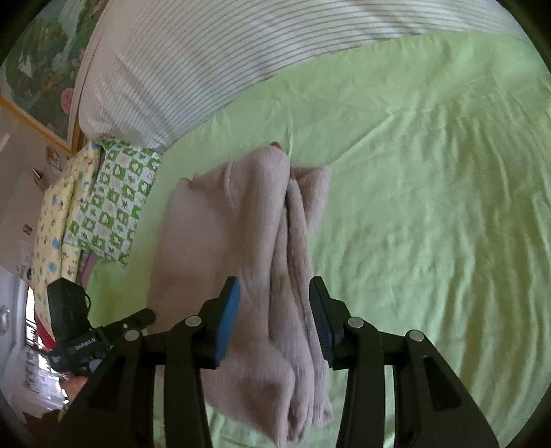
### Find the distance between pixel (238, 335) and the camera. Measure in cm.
12.3 cm.

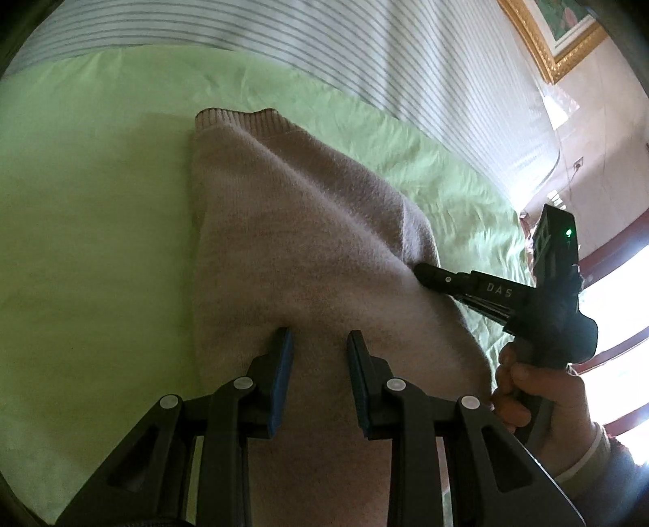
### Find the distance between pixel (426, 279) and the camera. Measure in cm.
18.5 cm.

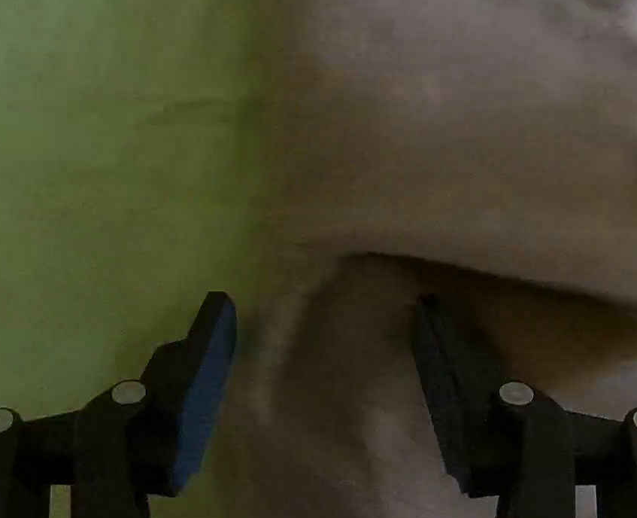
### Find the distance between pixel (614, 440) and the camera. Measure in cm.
7.0 cm.

